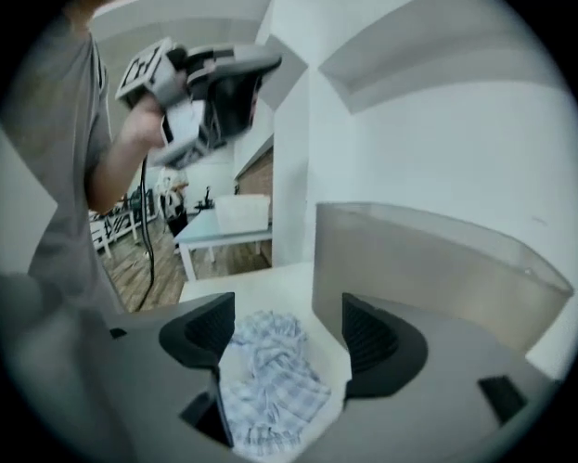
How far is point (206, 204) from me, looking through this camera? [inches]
I'd estimate 169.8 in.

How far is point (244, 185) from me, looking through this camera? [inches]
I'd estimate 120.6 in.

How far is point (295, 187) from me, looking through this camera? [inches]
I'd estimate 20.5 in.

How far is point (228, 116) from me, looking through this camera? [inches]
I'd estimate 5.2 in.

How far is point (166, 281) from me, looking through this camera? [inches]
I'd estimate 53.0 in.

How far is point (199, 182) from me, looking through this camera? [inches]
I'd estimate 168.6 in.

